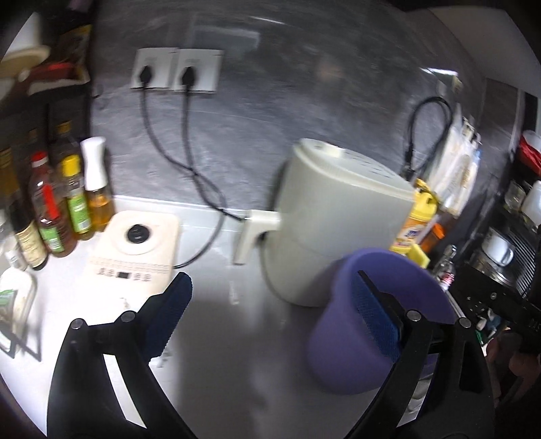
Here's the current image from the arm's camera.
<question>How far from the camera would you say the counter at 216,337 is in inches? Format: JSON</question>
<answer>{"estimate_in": 10.6}</answer>
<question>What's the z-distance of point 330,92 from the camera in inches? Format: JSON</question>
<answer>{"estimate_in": 14.2}</answer>
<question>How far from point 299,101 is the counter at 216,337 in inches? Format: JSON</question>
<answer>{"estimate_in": 17.6}</answer>
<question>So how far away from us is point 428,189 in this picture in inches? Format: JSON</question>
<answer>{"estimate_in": 18.3}</answer>
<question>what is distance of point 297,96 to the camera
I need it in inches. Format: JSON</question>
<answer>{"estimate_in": 14.2}</answer>
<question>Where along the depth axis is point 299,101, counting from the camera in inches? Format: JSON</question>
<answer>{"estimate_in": 14.5}</answer>
